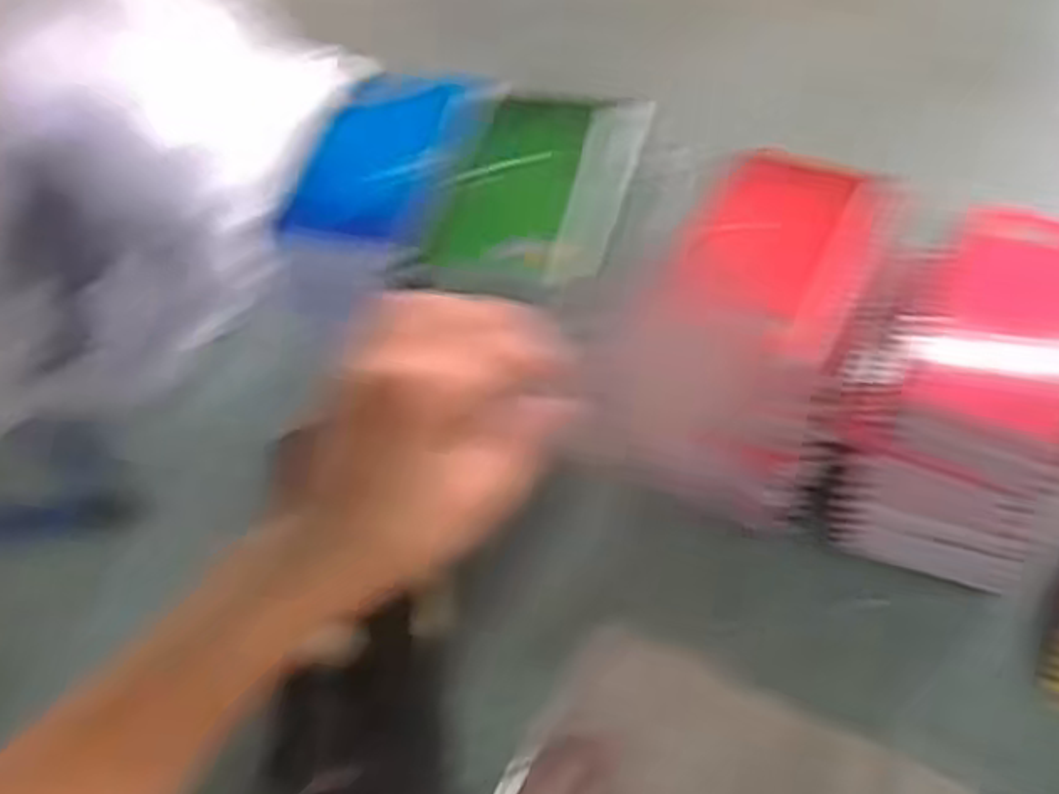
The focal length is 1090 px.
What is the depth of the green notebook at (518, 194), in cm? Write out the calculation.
Edges: (417, 281), (653, 106)
Physical size: about 15.5 cm
Apparent size = sqrt((653 - 417)^2 + (281 - 106)^2) = 294 px
Depth = focal length * physical size / apparent size = 1090 * 15.5 / 294 = 57.5 cm
